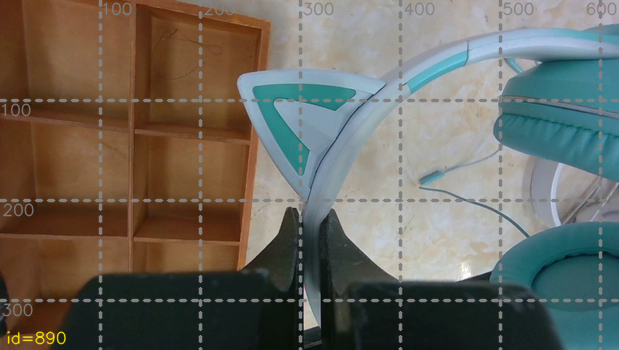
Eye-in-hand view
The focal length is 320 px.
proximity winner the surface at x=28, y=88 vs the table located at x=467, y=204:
surface at x=28, y=88
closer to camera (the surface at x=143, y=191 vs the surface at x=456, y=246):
surface at x=143, y=191
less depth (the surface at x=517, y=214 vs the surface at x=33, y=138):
surface at x=33, y=138
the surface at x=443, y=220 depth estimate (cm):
37
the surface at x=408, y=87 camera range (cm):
11
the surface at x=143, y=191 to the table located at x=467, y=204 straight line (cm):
34
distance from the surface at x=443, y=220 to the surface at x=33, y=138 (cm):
40
